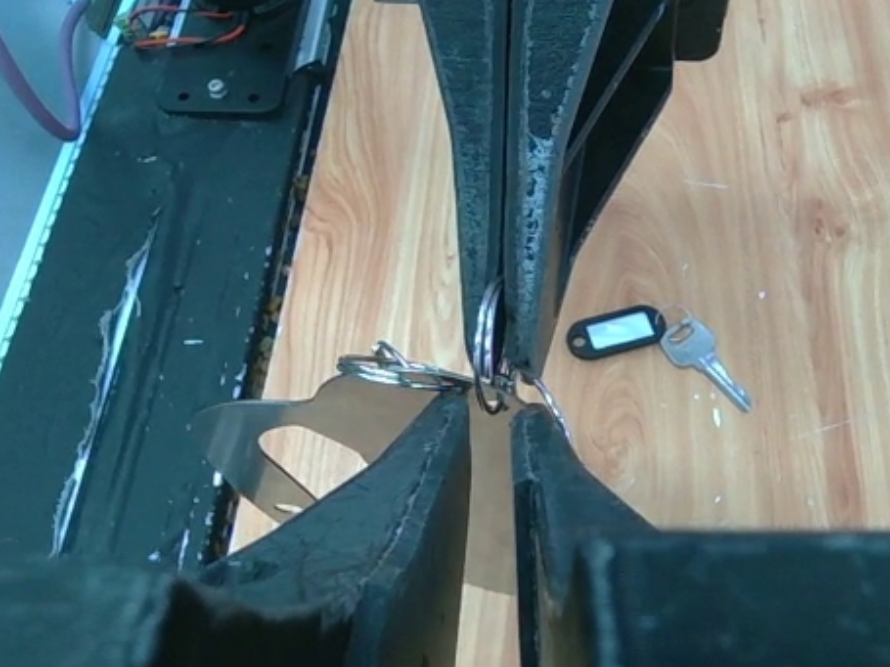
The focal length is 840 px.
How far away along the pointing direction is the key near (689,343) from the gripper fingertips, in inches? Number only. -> 6.5
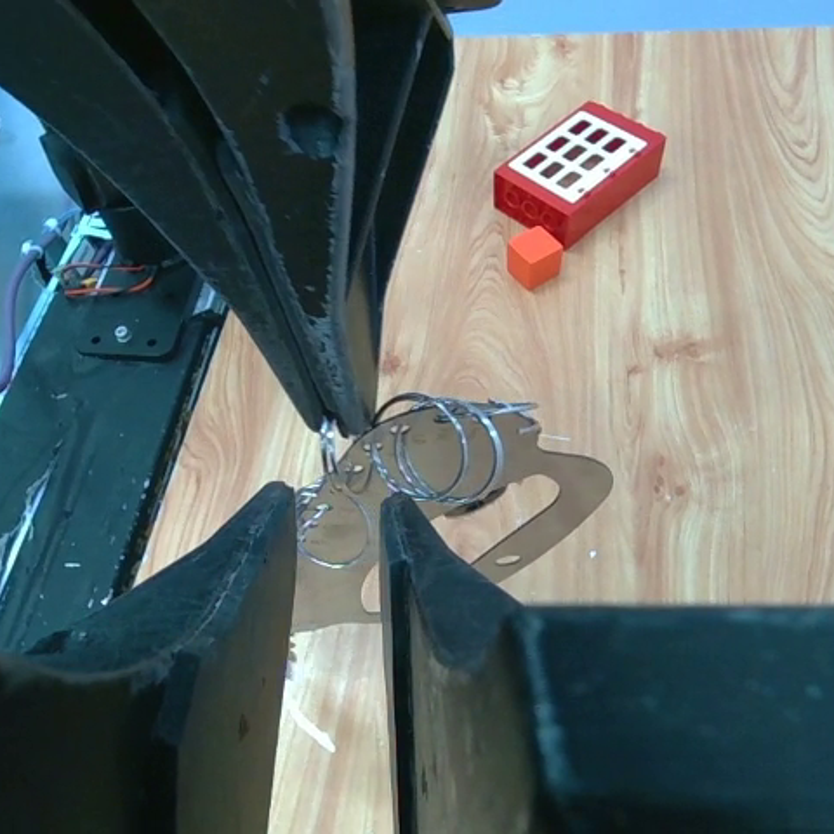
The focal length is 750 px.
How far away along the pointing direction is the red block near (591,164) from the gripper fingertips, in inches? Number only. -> 13.7
